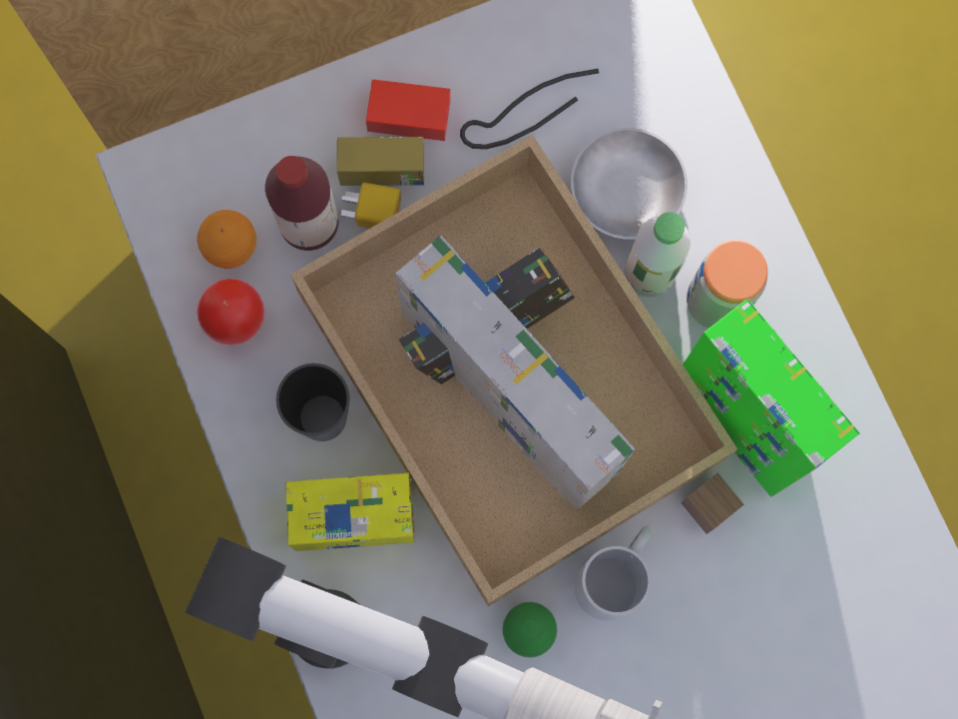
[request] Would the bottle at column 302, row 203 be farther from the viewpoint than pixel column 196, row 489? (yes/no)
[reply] no
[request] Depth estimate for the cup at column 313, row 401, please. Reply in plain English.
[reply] 1.65 m from the camera.
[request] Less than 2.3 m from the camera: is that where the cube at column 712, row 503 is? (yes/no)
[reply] yes
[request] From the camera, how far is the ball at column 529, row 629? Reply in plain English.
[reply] Approximately 1.55 m.
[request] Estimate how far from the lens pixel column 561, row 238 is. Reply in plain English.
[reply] 1.70 m.
